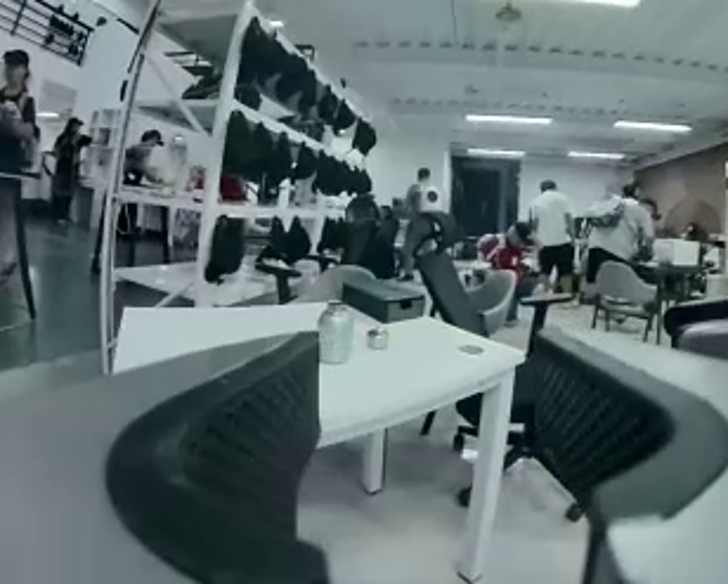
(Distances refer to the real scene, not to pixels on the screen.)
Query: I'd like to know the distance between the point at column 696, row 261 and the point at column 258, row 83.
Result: The distance separating the point at column 696, row 261 and the point at column 258, row 83 is roughly 4.3 meters.
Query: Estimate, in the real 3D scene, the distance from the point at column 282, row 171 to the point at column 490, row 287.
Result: Measured in 3D, the distance from the point at column 282, row 171 to the point at column 490, row 287 is 1.2 meters.
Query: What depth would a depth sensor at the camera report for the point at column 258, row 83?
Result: The estimated depth of the point at column 258, row 83 from the camera is 1.4 meters.
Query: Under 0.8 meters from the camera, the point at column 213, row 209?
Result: no
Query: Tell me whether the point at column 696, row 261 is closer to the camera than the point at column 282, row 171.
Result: no
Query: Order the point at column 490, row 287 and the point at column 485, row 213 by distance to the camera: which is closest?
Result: Looking at the point at column 490, row 287 and the point at column 485, row 213, what sits nearer the lens is the point at column 490, row 287.
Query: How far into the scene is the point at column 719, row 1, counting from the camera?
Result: The point at column 719, row 1 has a depth from the camera of 1.3 meters.
